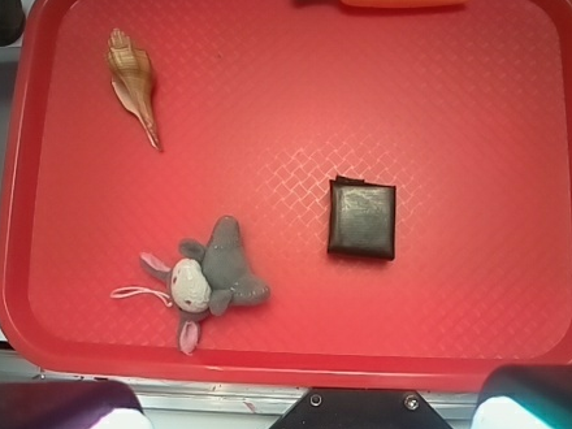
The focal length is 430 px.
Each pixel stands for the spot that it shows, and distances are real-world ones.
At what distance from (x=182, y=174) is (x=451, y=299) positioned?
0.674 feet

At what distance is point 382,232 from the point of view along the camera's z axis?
0.275 m

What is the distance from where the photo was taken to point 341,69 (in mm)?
317

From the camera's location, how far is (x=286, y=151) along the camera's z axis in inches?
12.10

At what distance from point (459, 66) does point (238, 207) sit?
189mm

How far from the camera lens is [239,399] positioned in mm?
279

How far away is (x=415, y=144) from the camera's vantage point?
304 mm

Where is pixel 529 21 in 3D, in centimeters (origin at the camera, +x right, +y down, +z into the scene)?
(18.2, -14.6, 31.6)

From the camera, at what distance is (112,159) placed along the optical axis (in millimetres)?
314

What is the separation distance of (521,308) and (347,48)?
8.70 inches

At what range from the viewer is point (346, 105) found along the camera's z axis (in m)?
0.311

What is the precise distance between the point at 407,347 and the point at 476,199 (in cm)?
11.3

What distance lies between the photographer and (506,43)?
1.031 ft

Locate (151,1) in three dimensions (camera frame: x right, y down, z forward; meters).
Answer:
(-0.103, -0.163, 0.336)

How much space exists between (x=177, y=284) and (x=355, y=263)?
11.8 centimetres

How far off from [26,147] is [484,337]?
1.143 ft

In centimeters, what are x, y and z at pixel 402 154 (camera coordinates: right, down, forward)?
(8.1, -4.3, 30.3)

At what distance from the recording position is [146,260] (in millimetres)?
293

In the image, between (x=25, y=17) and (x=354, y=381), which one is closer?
(x=354, y=381)
